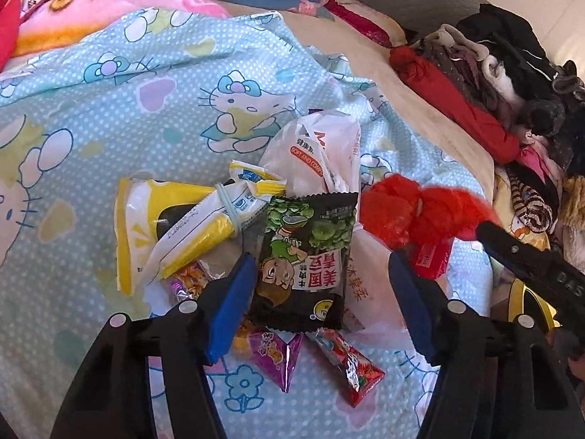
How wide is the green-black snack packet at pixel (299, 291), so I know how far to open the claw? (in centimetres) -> 4.4 centimetres
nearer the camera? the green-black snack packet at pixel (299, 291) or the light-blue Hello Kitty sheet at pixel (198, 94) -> the green-black snack packet
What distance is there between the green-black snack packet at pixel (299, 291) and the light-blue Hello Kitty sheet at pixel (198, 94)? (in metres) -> 0.199 metres
